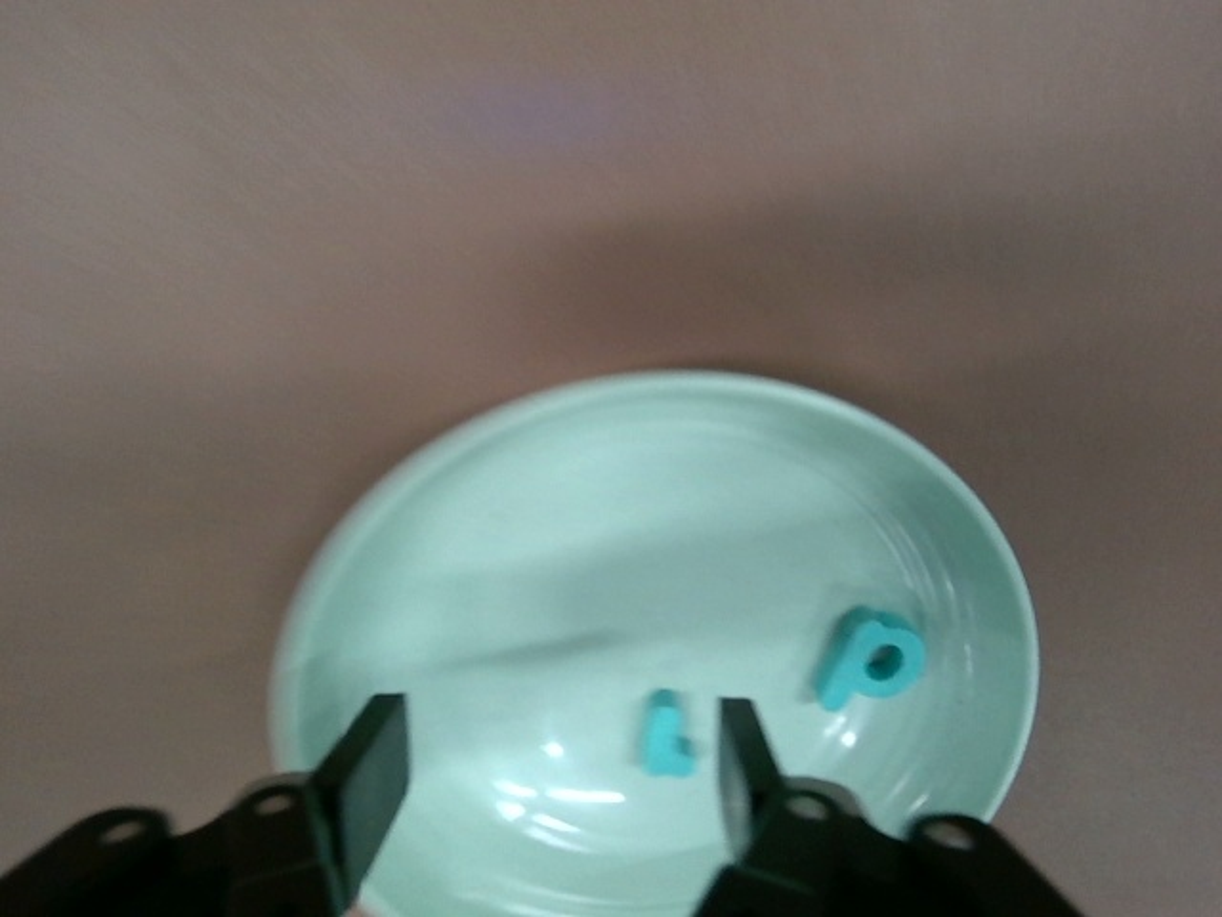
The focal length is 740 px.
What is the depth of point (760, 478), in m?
0.19
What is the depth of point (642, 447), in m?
0.19
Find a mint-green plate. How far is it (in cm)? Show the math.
Position in the image: (613, 539)
Edge pixels: (279, 761), (997, 530)
Apparent span = sqrt((997 - 279)^2 + (761 - 530)^2) = 754 px
Real span: about 18.8 cm
Distance = focal length * real span / apparent span = 740 * 18.8 / 754 = 18.5 cm
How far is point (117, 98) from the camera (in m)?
0.16
